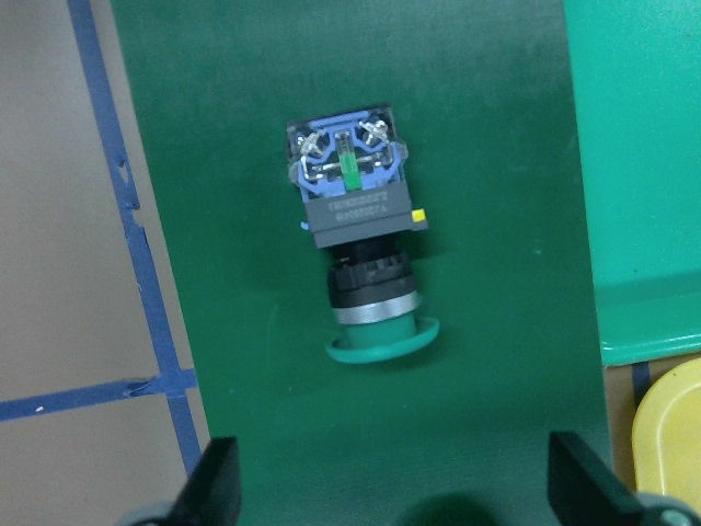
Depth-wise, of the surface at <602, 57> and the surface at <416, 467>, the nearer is the surface at <416, 467>.
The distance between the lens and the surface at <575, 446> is thirteen centimetres.
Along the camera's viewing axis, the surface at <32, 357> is twenty-five centimetres out.
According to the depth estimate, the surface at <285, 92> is seventeen centimetres from the camera.
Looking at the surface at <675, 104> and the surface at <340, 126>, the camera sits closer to the surface at <340, 126>.
